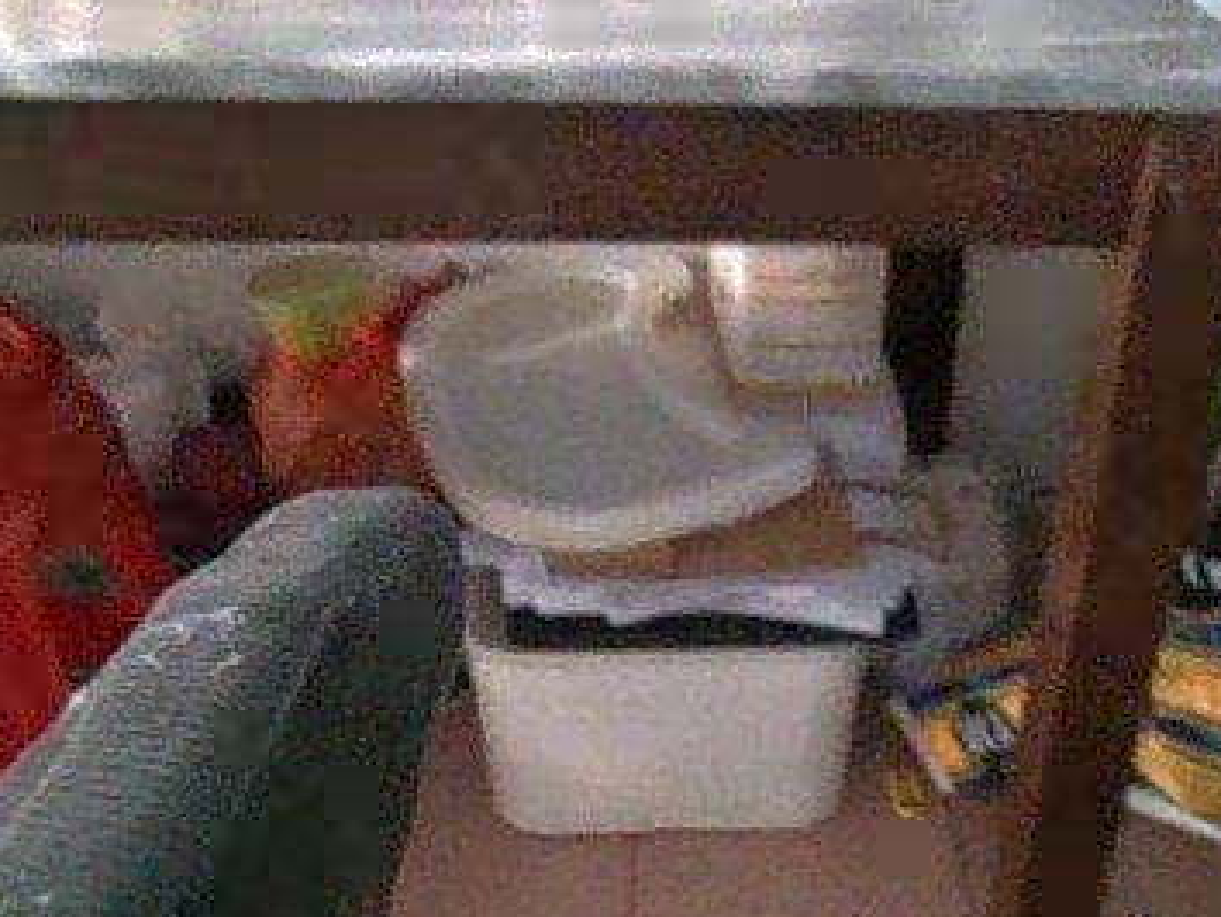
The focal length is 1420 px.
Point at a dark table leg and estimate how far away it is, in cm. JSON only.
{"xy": [1129, 515], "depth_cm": 78.9}
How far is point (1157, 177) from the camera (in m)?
0.679
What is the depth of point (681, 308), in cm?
135.0
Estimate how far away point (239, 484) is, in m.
1.227
